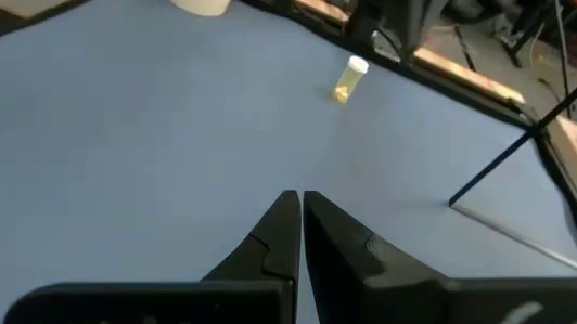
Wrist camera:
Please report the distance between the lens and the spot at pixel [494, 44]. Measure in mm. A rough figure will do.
4073mm
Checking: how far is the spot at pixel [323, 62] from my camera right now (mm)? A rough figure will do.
565mm
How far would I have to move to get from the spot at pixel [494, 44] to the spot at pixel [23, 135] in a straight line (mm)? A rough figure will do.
4755mm
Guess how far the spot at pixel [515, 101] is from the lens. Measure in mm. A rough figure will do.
708mm
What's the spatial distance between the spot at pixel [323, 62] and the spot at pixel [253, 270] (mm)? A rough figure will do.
538mm
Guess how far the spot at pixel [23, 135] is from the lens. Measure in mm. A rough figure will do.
284mm
